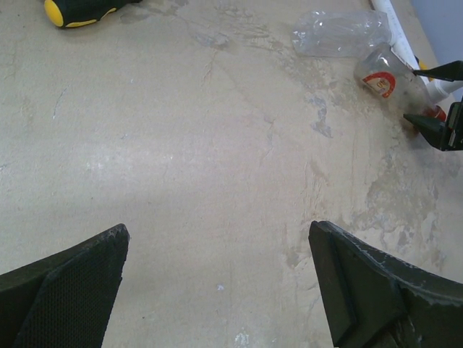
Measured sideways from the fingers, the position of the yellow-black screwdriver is 13.8 centimeters to the left.
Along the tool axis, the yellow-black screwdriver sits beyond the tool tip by 19.4 centimeters.
